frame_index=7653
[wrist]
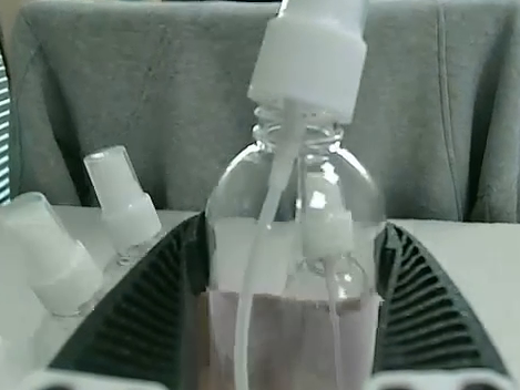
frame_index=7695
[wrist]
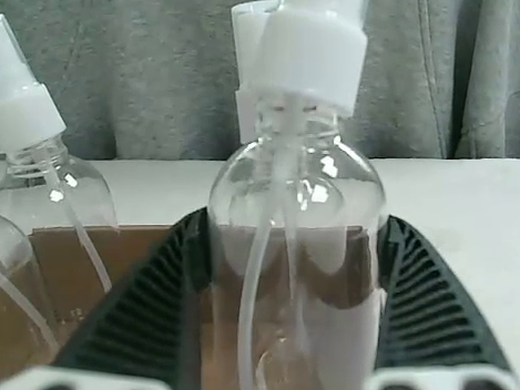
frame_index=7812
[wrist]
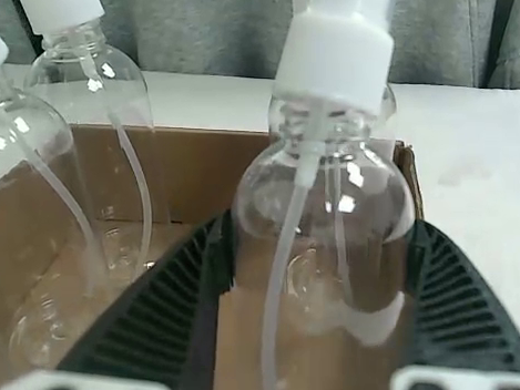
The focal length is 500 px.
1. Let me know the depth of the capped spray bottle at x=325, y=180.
4.5 inches
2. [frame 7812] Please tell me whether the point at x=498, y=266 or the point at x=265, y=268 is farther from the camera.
the point at x=498, y=266
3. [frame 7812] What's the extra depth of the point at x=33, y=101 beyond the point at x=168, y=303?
1.9 inches
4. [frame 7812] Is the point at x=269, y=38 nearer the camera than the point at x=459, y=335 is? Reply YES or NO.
NO
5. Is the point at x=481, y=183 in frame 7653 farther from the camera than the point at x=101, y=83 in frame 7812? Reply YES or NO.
YES
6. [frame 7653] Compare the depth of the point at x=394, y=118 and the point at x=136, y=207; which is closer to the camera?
the point at x=136, y=207
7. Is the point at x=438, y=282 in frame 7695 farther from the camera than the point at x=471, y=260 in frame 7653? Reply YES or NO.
NO
